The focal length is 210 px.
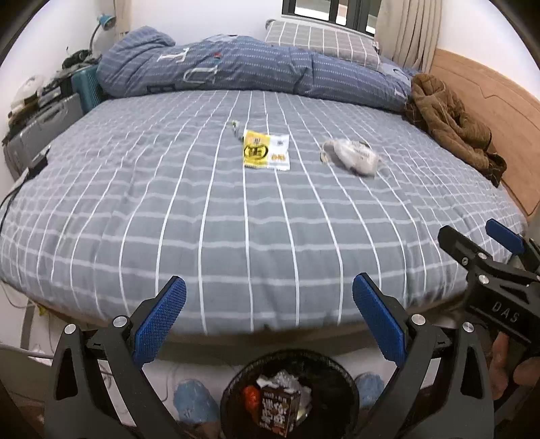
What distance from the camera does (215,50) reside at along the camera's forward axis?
2.057 feet

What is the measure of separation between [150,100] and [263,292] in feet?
2.90

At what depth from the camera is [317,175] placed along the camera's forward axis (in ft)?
1.05

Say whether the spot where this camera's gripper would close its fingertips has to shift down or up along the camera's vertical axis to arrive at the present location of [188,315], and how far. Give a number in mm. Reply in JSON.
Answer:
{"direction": "down", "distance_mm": 58}

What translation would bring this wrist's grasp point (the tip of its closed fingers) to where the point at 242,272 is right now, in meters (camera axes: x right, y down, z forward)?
(-0.025, 0.014, 0.067)

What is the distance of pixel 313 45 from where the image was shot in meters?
0.73

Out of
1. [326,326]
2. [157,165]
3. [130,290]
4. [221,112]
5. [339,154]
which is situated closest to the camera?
[130,290]

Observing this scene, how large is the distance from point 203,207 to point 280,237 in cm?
10.2

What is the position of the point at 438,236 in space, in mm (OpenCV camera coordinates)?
(133, 12, 121)

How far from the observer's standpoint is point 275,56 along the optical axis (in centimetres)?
64.5

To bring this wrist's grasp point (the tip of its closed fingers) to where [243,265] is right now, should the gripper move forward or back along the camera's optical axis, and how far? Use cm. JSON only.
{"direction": "forward", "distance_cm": 6.9}

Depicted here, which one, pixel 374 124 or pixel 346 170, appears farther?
pixel 374 124

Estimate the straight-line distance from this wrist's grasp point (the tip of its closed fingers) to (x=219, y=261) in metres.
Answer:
0.08

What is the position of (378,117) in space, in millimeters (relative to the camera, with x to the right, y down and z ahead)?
(469, -442, 712)

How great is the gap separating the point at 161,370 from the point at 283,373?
394 mm

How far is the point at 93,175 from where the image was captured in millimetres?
273

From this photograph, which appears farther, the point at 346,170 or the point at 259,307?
the point at 346,170

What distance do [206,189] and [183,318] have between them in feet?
0.55

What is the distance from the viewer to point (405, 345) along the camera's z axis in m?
0.05

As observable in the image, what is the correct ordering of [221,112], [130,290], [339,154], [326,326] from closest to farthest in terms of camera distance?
1. [130,290]
2. [326,326]
3. [339,154]
4. [221,112]

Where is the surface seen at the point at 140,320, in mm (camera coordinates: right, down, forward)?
(-52, 40, 66)

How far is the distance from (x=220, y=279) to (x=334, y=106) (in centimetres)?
81.8

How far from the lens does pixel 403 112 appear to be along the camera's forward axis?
33.20 inches

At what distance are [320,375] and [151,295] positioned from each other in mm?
421

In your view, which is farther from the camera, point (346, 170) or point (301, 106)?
point (301, 106)

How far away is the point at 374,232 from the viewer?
0.768 ft

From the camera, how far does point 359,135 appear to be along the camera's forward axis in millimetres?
482
